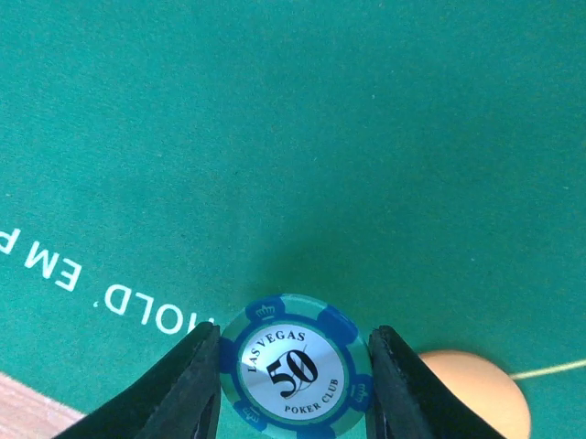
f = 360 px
**Depth to the surface at (x=135, y=172), please. Answer in inches. Just the number.**
4.4

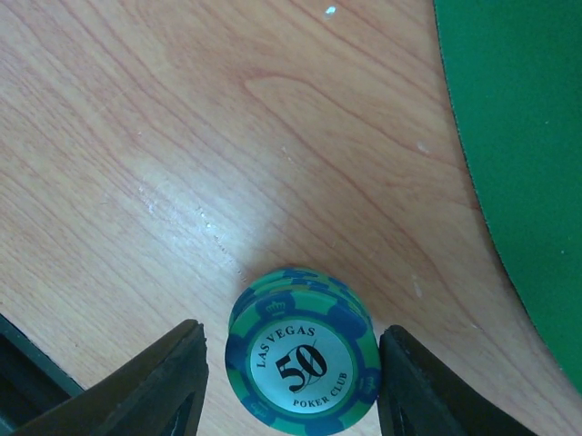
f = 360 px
**Depth to the surface at (x=240, y=255), please. Answer in inches. Just the number.**
4.4

